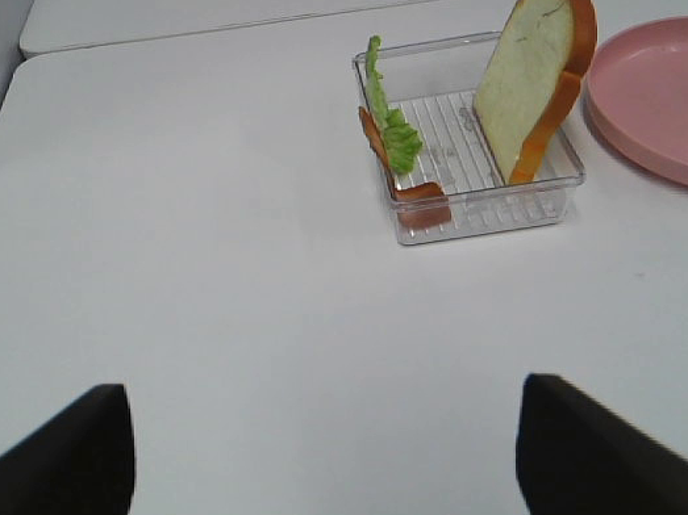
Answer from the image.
[request] To carry the bread slice at (529, 88) over to the lettuce leaf at (400, 138), should the arm head toward the right side of the frame?
A: yes B: no
[reply] B
[request] Working rightmost-first in the camera view, which should be grasped before the other, the lettuce leaf at (400, 138) or the bread slice at (529, 88)?
A: the lettuce leaf B: the bread slice
[reply] B
